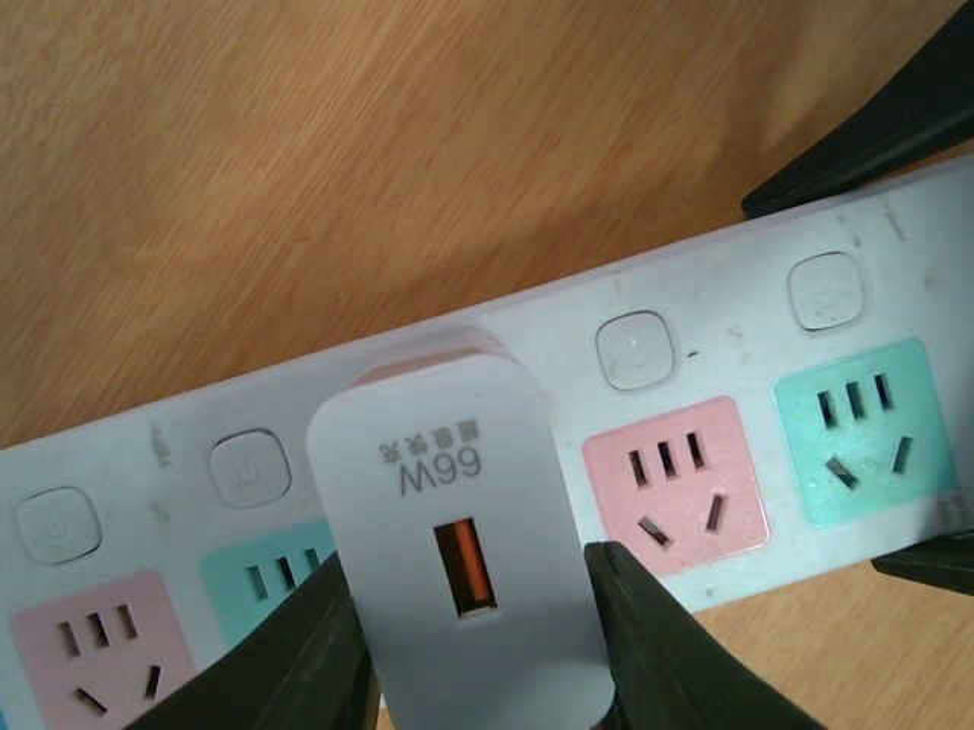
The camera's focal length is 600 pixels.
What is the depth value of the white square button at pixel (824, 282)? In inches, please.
4.8 in.
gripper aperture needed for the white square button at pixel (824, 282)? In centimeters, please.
1.5 cm.
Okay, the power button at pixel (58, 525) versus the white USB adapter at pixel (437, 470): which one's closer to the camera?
The white USB adapter.
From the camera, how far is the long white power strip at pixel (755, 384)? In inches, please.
4.9 in.
